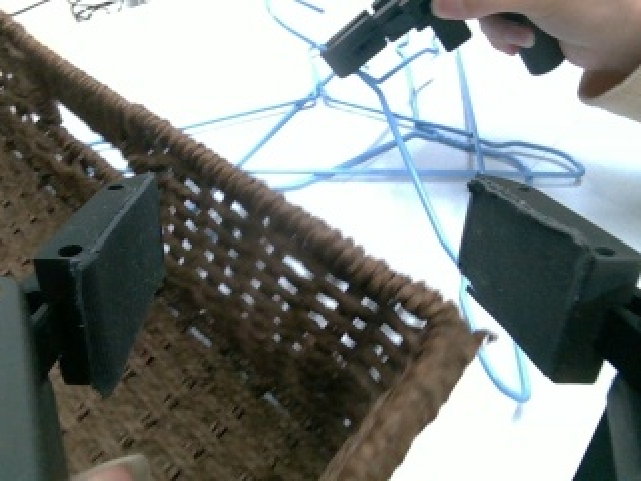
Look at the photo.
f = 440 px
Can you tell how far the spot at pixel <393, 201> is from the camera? ~31.5 centimeters
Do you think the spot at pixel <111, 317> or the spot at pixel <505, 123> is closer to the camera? the spot at pixel <111, 317>
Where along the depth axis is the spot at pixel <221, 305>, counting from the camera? ~18.7 centimeters
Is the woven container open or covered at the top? Open at the top
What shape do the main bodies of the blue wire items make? Roughly triangular
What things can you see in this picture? A brown woven basket, blue wire hangers on a white surface, black gripper jaws, and a hand holding a black tool.
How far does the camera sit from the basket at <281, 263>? ~14.6 centimeters
